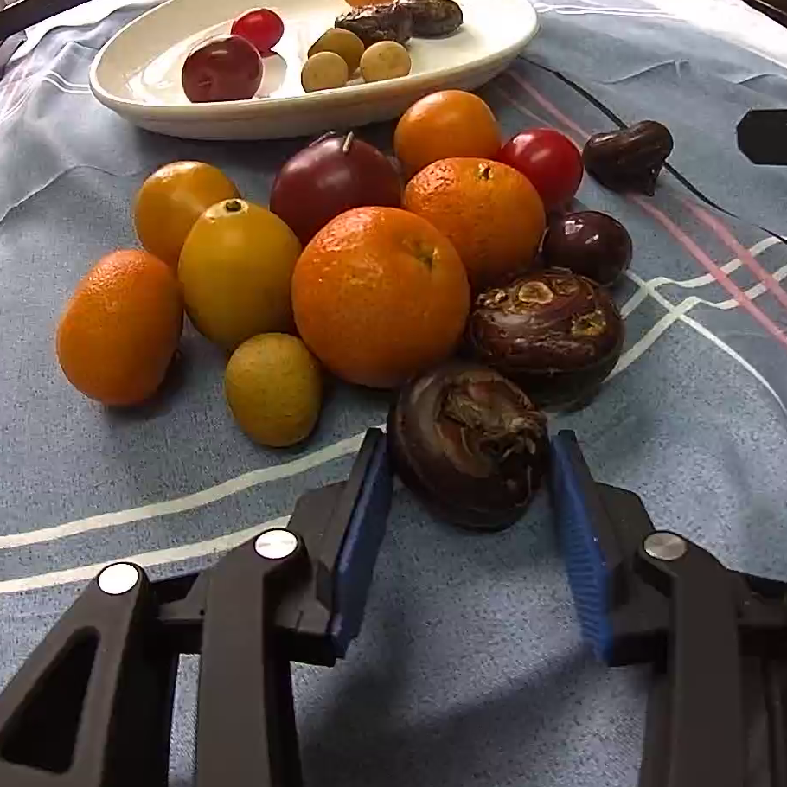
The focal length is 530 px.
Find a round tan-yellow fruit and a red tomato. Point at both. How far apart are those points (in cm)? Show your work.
Round tan-yellow fruit: at (270, 373), depth: about 11.7 cm
Red tomato: at (540, 154), depth: about 17.7 cm
Offset in the image plane: about 9.8 cm
Depth offset = 17.7 - 11.7 = 6.0 cm
Straight-line distance = sqrt(offset in the image plane^2 + depth offset^2) = sqrt(9.8^2 + 6.0^2) = 11.5 cm
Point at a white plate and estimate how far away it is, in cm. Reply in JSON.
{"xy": [136, 76], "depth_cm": 23.9}
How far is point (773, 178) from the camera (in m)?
0.223
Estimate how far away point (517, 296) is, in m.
0.139
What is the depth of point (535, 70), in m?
0.274
